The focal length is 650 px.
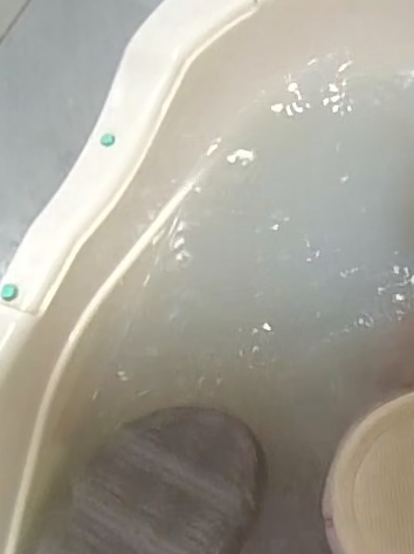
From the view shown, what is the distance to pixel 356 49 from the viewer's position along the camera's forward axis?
1.673 ft

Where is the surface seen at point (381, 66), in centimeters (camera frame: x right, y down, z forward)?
(14.7, -17.7, 52.2)

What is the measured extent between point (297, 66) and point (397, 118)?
3.64 inches

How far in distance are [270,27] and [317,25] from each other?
3.8 cm

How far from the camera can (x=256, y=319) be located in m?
0.491

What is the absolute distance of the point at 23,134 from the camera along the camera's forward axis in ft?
2.228

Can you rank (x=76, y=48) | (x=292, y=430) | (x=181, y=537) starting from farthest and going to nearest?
(x=76, y=48), (x=292, y=430), (x=181, y=537)

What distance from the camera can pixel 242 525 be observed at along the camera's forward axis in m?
0.417

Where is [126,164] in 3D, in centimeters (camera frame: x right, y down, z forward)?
(-5.4, -7.8, 45.4)

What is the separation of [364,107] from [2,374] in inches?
12.92

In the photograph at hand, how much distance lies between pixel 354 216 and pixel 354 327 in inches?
3.40

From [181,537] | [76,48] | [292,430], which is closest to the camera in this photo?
[181,537]

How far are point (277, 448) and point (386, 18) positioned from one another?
1.106 feet

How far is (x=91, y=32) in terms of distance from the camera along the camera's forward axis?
72.2cm

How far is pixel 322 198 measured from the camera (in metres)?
0.500

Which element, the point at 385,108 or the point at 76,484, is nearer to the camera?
the point at 76,484

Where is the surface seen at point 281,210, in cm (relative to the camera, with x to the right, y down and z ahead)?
(5.9, -5.3, 50.3)

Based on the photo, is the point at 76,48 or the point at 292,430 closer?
the point at 292,430

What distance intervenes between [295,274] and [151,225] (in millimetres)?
119

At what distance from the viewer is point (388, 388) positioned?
0.466 meters

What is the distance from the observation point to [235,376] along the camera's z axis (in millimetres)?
482

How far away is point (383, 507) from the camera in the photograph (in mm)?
403
